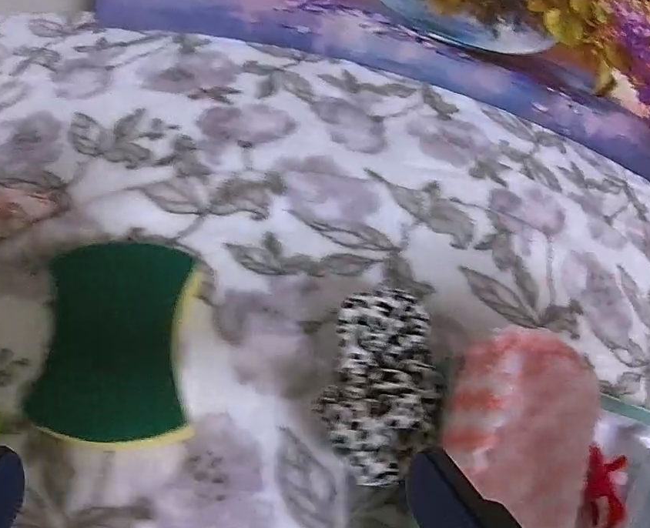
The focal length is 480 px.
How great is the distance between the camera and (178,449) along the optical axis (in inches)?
7.78

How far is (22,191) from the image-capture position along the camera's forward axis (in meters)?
0.235

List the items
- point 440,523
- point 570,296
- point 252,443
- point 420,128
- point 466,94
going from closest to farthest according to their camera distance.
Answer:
point 440,523, point 252,443, point 570,296, point 420,128, point 466,94

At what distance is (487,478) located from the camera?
17.9 centimetres

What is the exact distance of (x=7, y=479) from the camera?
7.9 cm

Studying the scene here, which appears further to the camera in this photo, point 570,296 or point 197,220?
point 570,296

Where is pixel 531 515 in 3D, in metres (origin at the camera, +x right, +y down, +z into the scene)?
(0.100, 0.106, 0.177)

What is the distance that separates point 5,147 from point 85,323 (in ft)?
0.592

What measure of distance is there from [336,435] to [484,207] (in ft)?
0.658

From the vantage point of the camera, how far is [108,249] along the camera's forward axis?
21.2 cm

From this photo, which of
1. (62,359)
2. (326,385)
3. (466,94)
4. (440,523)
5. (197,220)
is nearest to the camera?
(440,523)

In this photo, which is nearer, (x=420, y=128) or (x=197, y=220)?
(x=197, y=220)

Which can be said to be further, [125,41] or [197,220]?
[125,41]

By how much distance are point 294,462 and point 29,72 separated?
0.363 metres

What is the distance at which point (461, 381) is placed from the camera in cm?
20.4

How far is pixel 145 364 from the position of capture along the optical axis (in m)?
0.188

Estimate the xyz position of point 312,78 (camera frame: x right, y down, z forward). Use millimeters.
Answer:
(-4, -148, 359)

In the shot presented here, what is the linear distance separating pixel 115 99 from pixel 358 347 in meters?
0.251

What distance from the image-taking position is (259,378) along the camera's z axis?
8.86 inches

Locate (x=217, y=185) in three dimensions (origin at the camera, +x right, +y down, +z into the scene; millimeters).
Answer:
(-60, -46, 266)

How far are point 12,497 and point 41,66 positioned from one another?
371 millimetres

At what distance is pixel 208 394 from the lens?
8.46 inches

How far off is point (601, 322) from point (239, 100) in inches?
11.92
